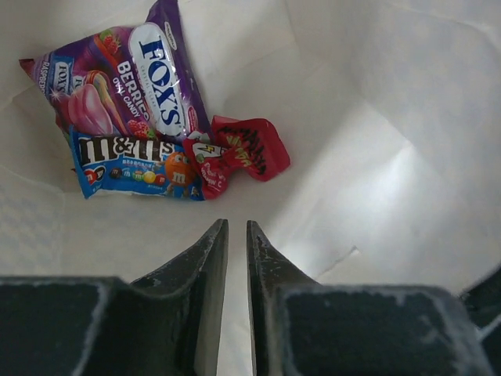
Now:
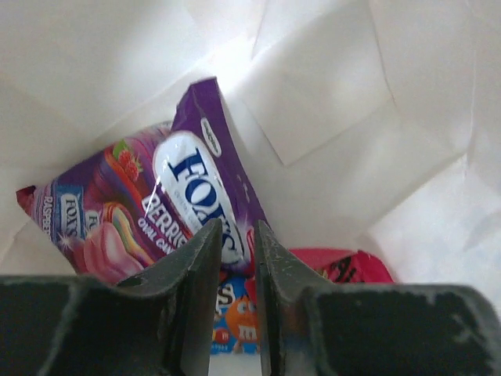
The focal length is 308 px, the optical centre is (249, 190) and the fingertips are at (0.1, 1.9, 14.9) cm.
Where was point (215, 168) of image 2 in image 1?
[171, 57]
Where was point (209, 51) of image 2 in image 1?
out of view
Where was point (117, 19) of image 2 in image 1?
out of view
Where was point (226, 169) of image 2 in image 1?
[179, 62]
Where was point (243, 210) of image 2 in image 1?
[187, 93]
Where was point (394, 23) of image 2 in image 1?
out of view
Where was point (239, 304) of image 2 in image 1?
[177, 155]
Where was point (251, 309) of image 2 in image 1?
[184, 161]
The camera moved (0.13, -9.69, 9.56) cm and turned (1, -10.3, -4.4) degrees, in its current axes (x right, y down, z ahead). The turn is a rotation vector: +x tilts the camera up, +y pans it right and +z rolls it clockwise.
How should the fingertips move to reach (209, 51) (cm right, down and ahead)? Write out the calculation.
Match in image 1: out of view, so can't triangulate
Depth: about 25.1 cm
Right of the camera = (x - centre x) * depth / focal length = (209 - 249) * 25.1 / 308 = -3.3 cm
Down from the camera = (y - centre y) * depth / focal length = (51 - 190) * 25.1 / 308 = -11.3 cm
From the fingertips = (right, down, depth) - fingertips = (-3.3, -11.3, 25.1) - (0.1, 1.9, 14.9) = (-3.4, -13.2, 10.2) cm
Is that point where the fingertips would close? no
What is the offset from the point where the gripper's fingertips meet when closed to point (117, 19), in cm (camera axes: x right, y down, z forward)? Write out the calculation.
Match in image 1: out of view, so can't triangulate
Depth: about 27.4 cm
Right of the camera: about -12.0 cm
Down from the camera: about -15.4 cm
From the fingertips = (right, down, depth) - fingertips = (-12.0, -15.4, 27.4) - (0.1, 1.9, 14.9) = (-12.1, -17.3, 12.5) cm
Is that point where the fingertips would close? no
